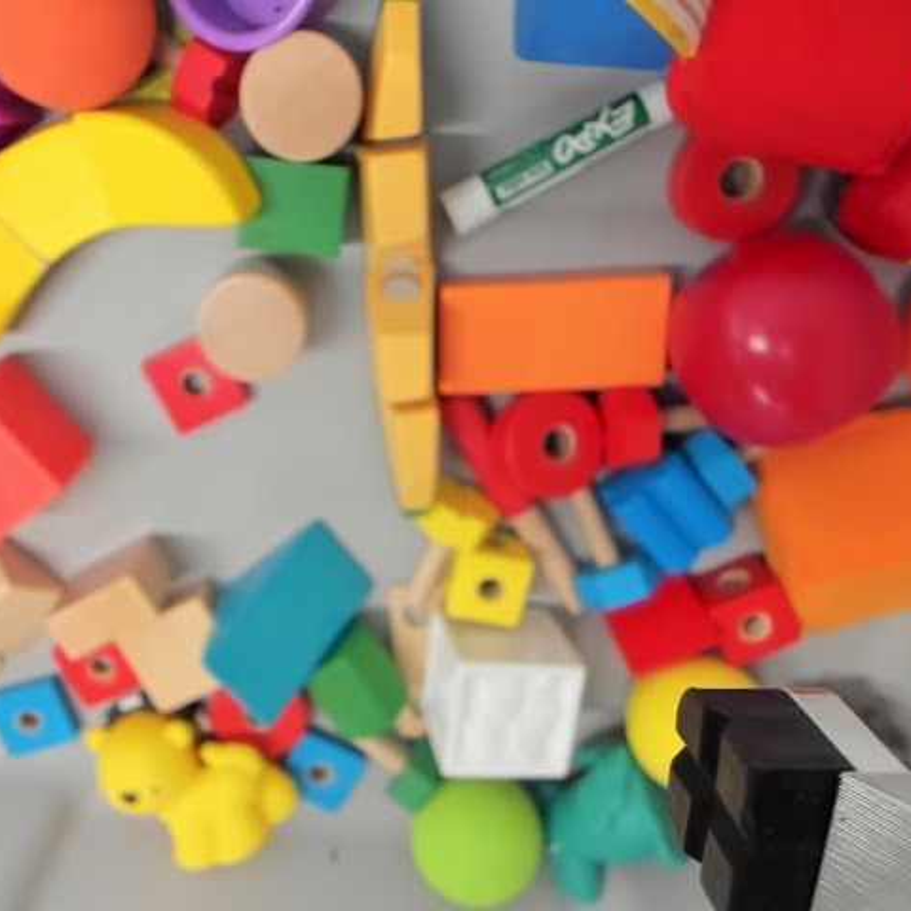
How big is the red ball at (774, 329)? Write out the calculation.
Actual size ≈ 7.1 cm
Edges: (717, 258), (848, 421)
Size in the image = √((848 − 717)² + (421 − 258)²) = 209 px
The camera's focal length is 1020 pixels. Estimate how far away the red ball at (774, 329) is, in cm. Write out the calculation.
Distance from the camera = focal length × actual size ÷ size in the image = 1020 × 7.1 ÷ 209 = 34.7 cm
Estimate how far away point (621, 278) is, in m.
0.38
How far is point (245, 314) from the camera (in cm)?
36.7
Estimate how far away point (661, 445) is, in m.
0.41
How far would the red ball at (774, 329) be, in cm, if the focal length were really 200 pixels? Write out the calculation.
Distance from the camera = focal length × actual size ÷ size in the image = 200 × 7.1 ÷ 209 = 6.8 cm
